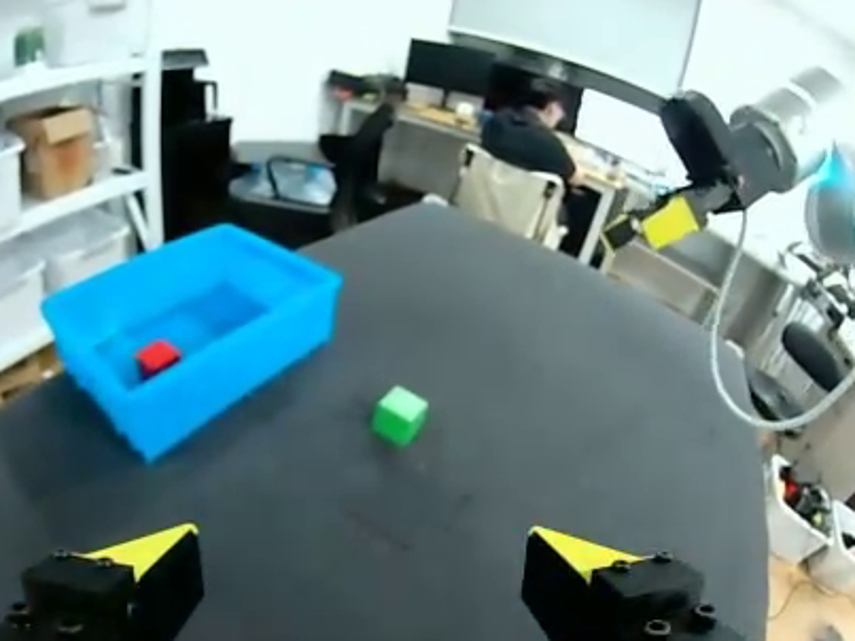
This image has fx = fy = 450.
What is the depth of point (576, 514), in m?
0.320
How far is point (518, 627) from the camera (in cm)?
24.3
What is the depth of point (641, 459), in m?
0.377
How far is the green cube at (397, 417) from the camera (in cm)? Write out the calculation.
Actual span ≈ 4.2 cm
Opposite edges: (385, 439), (412, 393)
Span in the image = √((412 - 385)² + (439 - 393)²) = 53 px
Distance from the camera = focal length × actual span / span in the image = 450 × 4.2 / 53 = 35.7 cm
